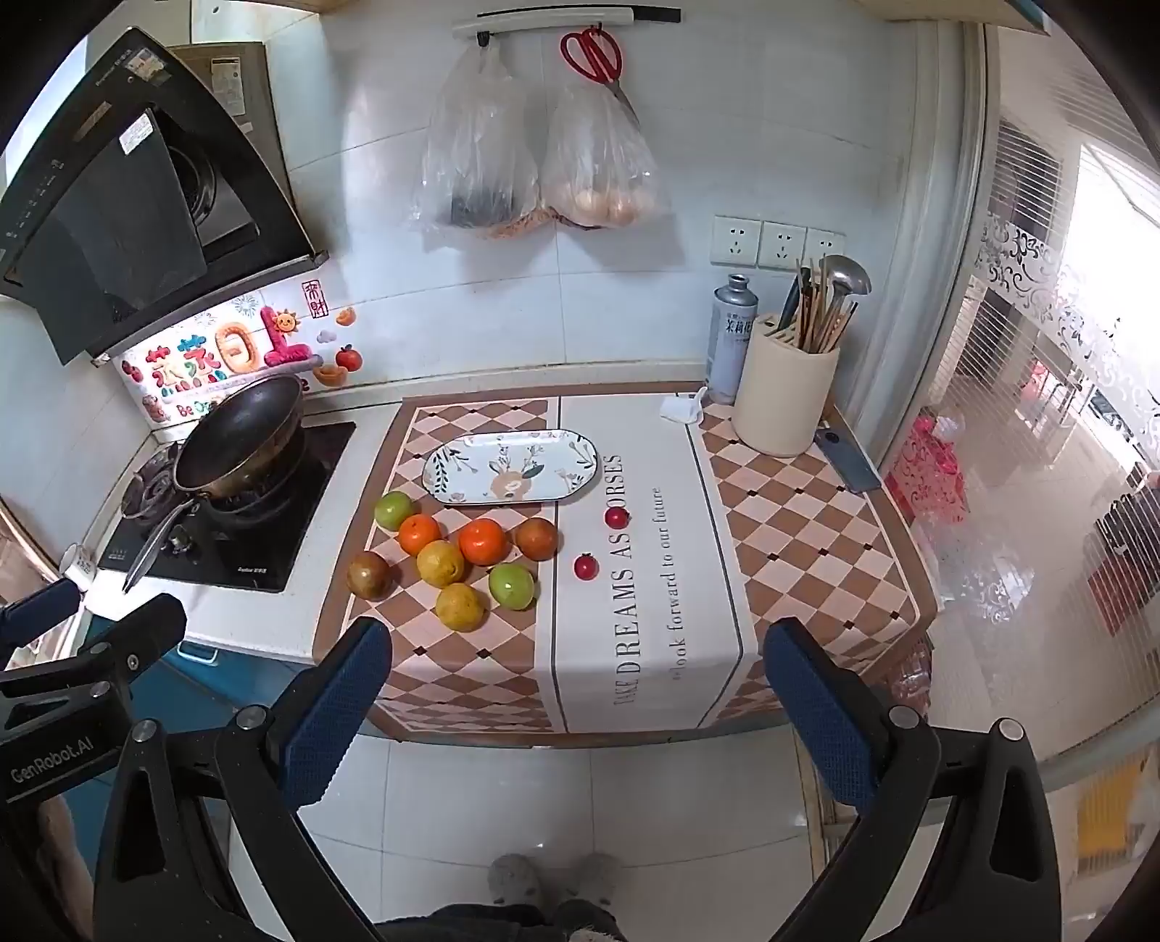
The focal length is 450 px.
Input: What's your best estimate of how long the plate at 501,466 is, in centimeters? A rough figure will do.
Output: Around 28 centimeters long.
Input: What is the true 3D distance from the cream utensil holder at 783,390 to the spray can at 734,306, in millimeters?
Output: Around 172 millimeters.
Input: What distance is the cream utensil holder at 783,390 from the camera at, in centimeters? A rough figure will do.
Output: Roughly 62 centimeters from the viewpoint.
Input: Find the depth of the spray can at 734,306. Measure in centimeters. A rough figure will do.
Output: Approximately 67 centimeters.
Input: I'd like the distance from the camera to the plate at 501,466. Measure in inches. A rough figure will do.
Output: I'd estimate 28 inches.
